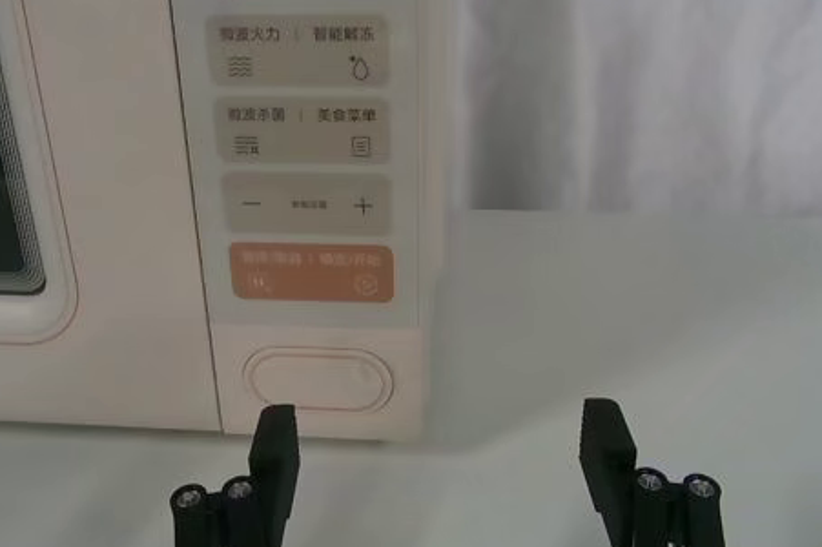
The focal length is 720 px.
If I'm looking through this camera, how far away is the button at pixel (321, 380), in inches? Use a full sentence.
The estimated depth of the button at pixel (321, 380) from the camera is 10.9 inches.
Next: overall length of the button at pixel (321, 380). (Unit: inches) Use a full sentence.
In the real world, the longest dimension of the button at pixel (321, 380) is about 2.3 inches.
